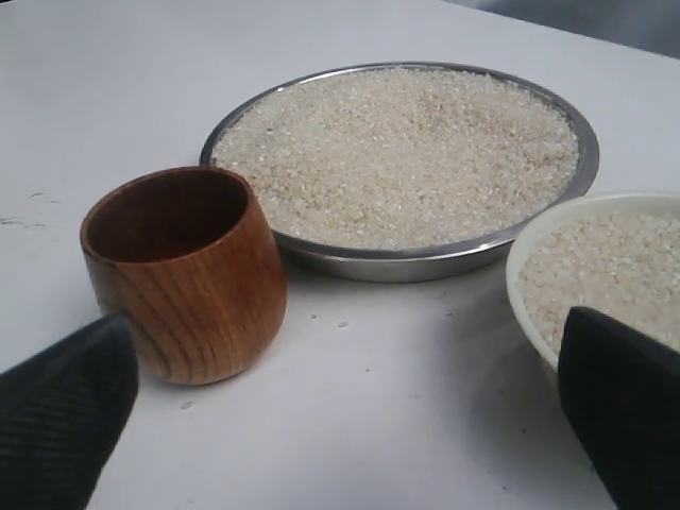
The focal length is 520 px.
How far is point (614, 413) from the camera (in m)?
0.09
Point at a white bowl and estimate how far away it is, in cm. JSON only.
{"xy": [655, 202], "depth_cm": 22.7}
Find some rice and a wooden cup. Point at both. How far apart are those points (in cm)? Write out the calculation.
Rice: at (390, 158), depth ≈ 30.9 cm
Wooden cup: at (177, 243), depth ≈ 24.5 cm
Offset across the image ≈ 11.6 cm
Depth offset = 30.9 - 24.5 = 6.4 cm
Total distance = √(offset across the image² + depth offset²) = √(11.6² + 6.4²) = 13.2 cm
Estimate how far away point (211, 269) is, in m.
0.18
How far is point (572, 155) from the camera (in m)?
0.29
